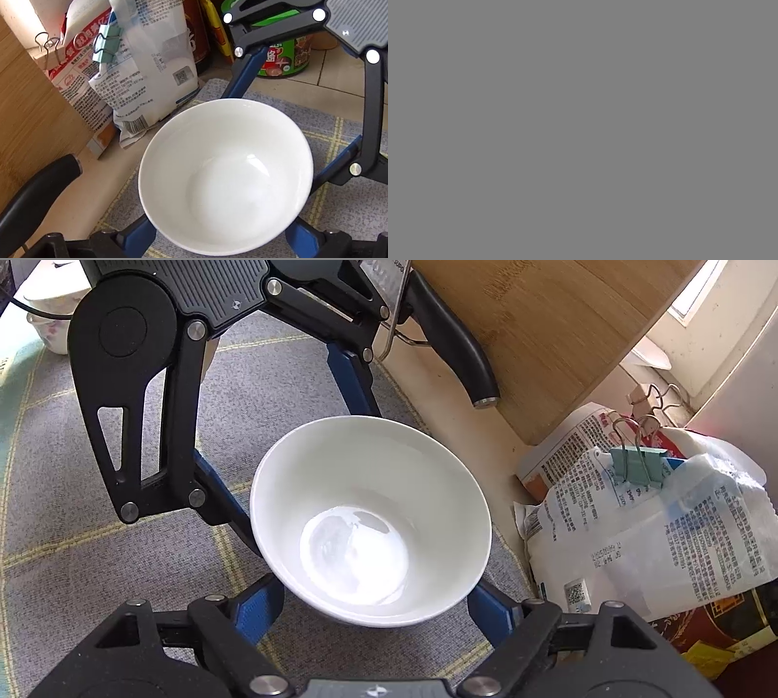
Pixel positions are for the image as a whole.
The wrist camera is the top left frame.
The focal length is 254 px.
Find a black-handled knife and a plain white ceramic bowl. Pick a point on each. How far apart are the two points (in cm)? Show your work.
Black-handled knife: pixel (21, 208), depth ≈ 13.3 cm
Plain white ceramic bowl: pixel (226, 176), depth ≈ 17.8 cm
Offset across the image ≈ 14.5 cm
Depth offset = 17.8 − 13.3 = 4.5 cm
Distance = √(offset across the image² + depth offset²) = √(14.5² + 4.5²) = 15.2 cm
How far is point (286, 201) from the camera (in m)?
0.15
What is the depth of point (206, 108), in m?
0.17
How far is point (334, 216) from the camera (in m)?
0.17
